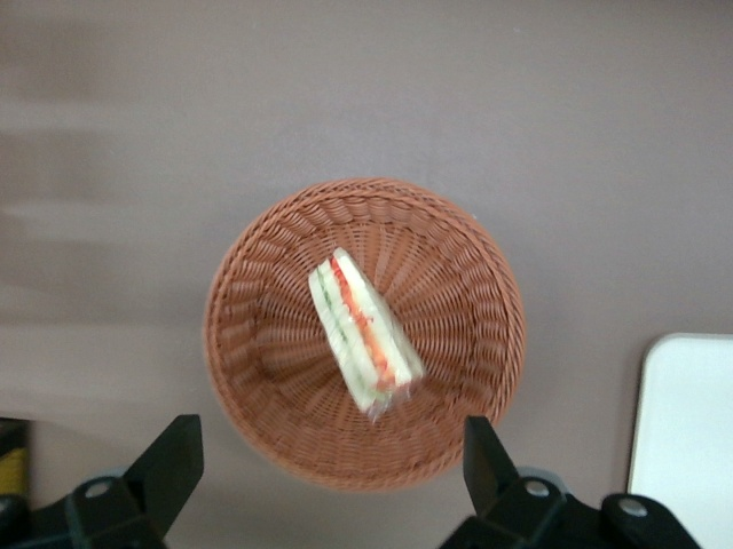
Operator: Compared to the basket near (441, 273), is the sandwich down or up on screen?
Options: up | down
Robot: down
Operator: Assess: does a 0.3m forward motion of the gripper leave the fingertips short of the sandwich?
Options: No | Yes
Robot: No
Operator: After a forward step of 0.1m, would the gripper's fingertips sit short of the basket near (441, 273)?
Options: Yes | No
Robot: Yes
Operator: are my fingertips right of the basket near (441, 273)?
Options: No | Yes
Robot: No
